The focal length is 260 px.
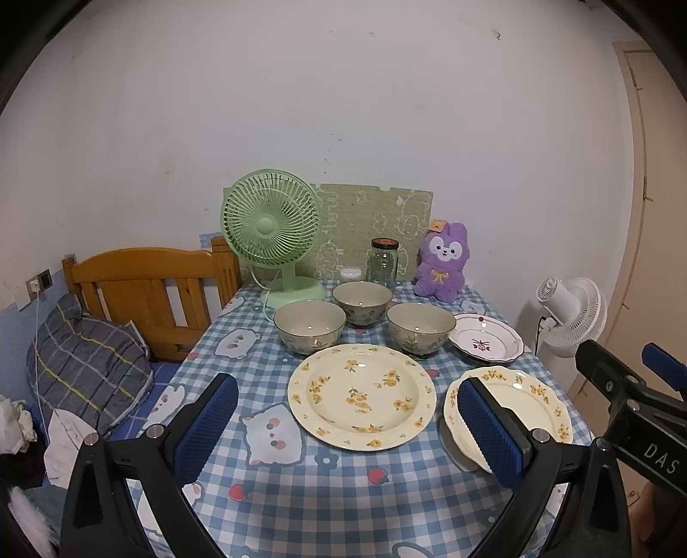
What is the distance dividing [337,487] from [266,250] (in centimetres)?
44.3

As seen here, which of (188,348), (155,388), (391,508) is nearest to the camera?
(391,508)

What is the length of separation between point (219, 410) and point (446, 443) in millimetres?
314

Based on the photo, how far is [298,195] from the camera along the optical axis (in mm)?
476

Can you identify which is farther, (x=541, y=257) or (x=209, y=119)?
(x=541, y=257)

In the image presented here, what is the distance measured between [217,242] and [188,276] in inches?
6.51

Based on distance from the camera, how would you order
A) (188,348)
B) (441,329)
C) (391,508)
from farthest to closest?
(188,348) → (441,329) → (391,508)

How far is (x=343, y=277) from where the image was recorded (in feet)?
2.11

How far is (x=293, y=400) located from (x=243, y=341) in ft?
0.71

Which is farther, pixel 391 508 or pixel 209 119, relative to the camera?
pixel 209 119

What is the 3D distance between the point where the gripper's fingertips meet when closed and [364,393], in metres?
0.27

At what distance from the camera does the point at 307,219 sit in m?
0.50

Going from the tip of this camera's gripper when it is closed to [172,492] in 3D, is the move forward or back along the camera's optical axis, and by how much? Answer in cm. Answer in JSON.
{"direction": "back", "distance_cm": 9.0}

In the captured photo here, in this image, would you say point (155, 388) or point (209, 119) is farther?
point (155, 388)

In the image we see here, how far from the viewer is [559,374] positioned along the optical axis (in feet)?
3.41

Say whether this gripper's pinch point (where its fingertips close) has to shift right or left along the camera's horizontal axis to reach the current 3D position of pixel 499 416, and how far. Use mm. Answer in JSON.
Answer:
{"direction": "right", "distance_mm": 54}

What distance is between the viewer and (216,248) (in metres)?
0.69

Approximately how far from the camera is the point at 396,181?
663 mm

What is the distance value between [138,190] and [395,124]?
2.729 feet

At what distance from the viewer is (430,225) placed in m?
0.70

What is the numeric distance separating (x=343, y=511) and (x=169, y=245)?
2.825 ft

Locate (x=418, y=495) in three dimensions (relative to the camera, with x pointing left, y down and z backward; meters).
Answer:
(-0.082, 0.221, -0.231)

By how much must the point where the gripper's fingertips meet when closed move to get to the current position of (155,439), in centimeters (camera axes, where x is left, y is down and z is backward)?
(5.9, 0.8, 7.4)

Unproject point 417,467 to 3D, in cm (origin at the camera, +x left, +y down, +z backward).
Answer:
(-8.7, 20.4, -26.7)

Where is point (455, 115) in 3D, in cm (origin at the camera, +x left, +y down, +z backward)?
(-30.8, -52.3, -56.5)

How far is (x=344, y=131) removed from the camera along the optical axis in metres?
0.60

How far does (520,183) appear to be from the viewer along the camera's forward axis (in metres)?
0.65
